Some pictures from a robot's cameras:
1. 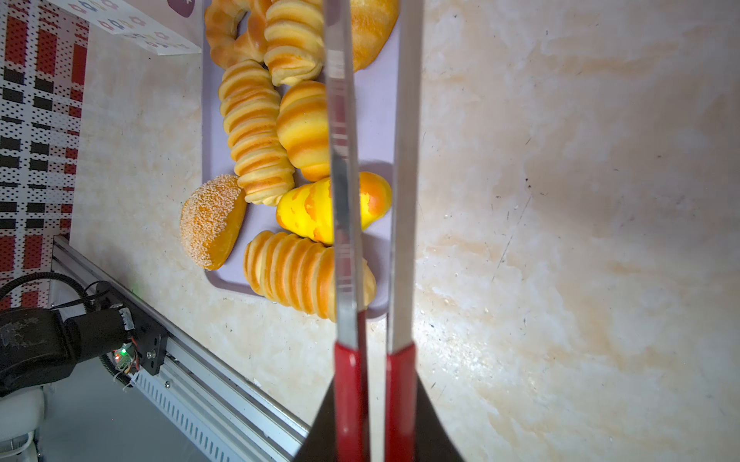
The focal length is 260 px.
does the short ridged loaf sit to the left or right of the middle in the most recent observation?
left

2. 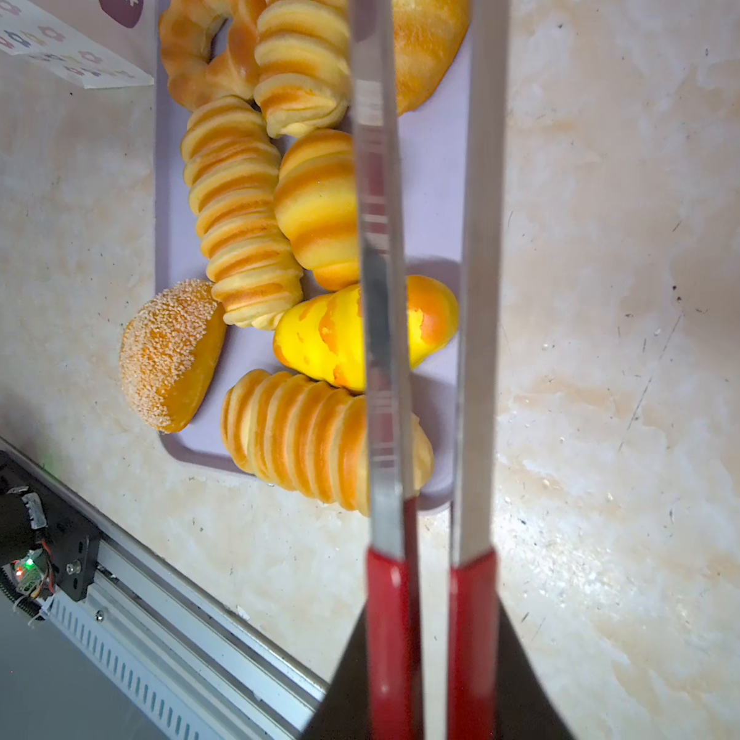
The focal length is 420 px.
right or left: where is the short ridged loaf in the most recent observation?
left

